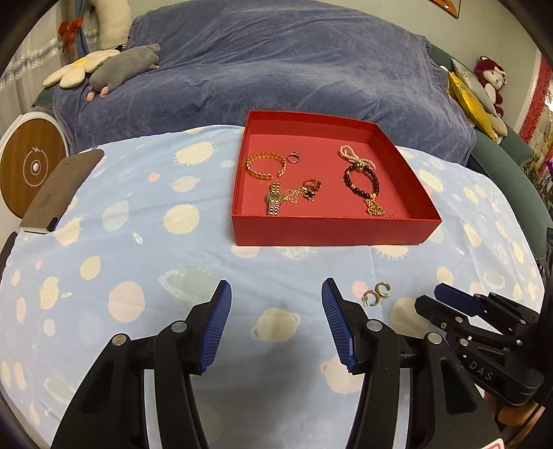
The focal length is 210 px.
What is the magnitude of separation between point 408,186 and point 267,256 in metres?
0.23

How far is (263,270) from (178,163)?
0.22 m

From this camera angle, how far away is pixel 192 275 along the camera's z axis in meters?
0.20

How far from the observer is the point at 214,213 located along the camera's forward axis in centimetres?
24.4

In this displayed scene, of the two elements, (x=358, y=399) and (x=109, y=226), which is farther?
(x=109, y=226)

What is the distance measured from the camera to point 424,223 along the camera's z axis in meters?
0.20

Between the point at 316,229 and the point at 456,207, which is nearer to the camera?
the point at 316,229

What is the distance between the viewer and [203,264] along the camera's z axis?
0.673 feet

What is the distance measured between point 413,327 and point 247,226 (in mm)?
202

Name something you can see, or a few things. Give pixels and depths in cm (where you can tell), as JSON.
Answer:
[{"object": "red box", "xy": [332, 233], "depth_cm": 21.0}, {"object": "dark flat case", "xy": [59, 193]}, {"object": "pearl strand", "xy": [354, 155]}, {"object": "gold chain bracelet", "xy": [265, 166]}, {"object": "ring", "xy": [293, 158]}, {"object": "blue blanket", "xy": [277, 69], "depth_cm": 69.4}]

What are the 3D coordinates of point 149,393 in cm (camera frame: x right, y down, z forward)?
(-11.3, 14.1, 12.1)

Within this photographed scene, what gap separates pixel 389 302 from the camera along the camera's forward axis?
19.5 cm

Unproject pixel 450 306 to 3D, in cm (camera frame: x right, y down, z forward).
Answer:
(16.7, 7.2, 14.8)

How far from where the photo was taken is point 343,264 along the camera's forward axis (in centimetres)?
21.9

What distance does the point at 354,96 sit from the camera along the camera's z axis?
677mm

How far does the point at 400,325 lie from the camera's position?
7.03 inches

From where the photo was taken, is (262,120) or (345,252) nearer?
(345,252)

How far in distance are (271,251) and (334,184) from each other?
5.60 inches
